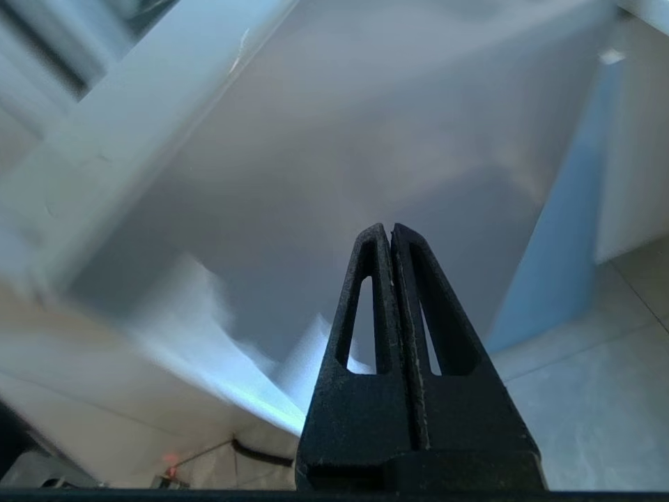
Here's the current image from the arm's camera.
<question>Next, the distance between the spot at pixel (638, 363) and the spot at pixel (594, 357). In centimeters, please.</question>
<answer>10.2</answer>
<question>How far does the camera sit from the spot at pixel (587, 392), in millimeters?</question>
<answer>1105</answer>
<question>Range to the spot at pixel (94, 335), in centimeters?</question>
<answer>84.5</answer>
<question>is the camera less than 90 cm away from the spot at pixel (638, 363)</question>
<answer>Nope</answer>
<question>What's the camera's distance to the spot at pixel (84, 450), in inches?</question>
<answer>45.3</answer>
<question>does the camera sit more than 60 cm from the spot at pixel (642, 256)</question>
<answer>Yep</answer>
